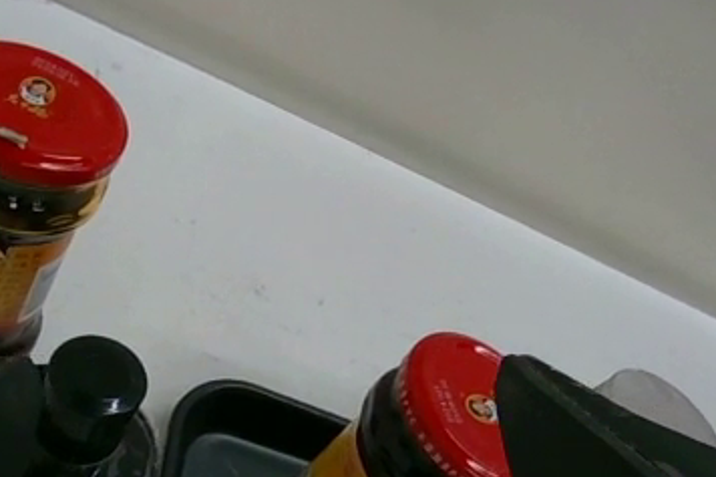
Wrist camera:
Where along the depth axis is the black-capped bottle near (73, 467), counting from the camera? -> 20 cm
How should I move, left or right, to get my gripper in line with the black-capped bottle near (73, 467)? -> left
